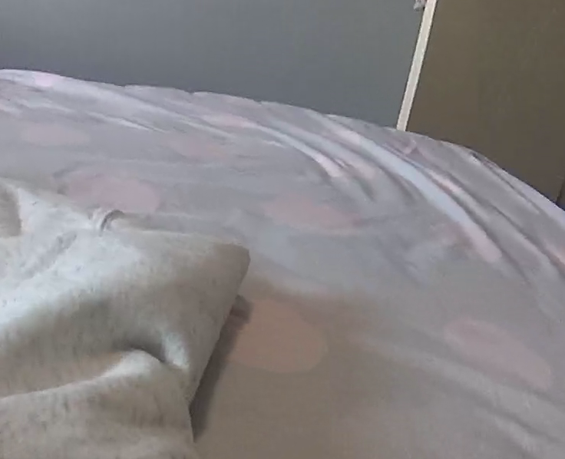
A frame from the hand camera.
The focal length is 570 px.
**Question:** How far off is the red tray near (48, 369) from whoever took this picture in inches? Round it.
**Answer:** Not in this picture

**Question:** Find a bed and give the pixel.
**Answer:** (437, 296)

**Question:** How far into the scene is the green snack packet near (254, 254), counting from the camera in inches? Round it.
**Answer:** Not found

